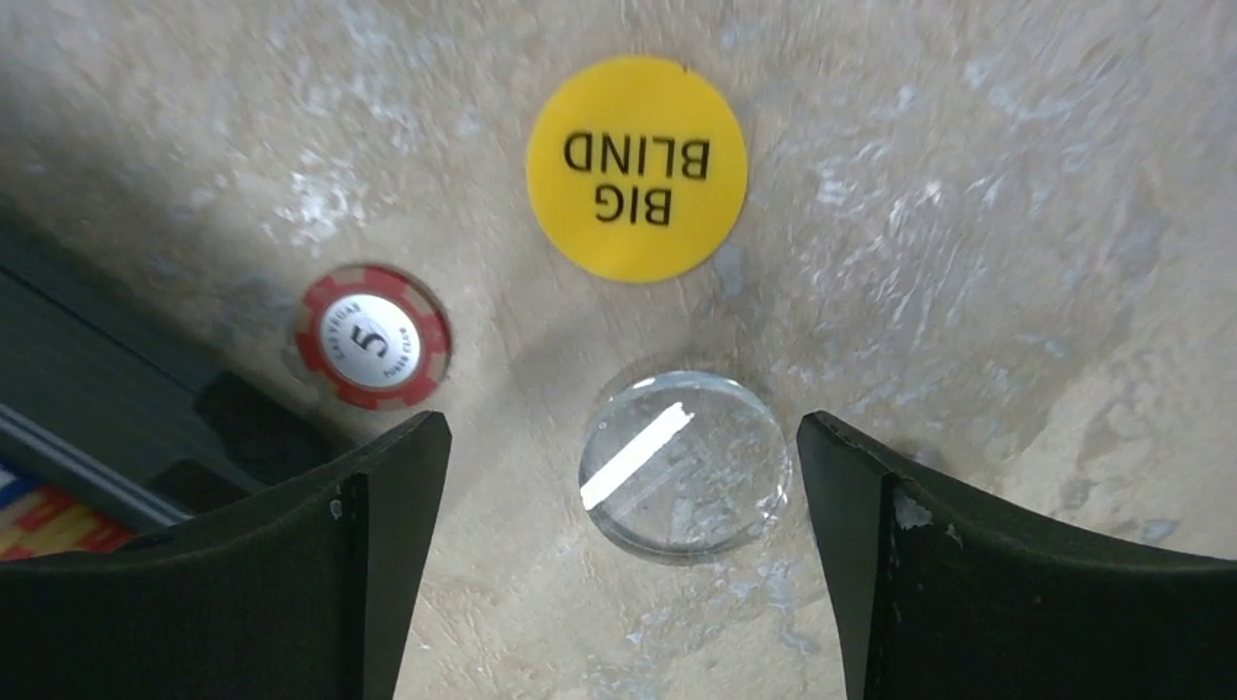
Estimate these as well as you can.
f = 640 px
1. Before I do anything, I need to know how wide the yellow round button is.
5.0 cm
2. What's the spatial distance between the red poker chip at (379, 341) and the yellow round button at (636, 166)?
8.0 cm
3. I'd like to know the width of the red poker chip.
4.0 cm
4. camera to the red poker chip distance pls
16.5 cm
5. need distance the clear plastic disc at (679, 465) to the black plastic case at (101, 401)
13.3 cm
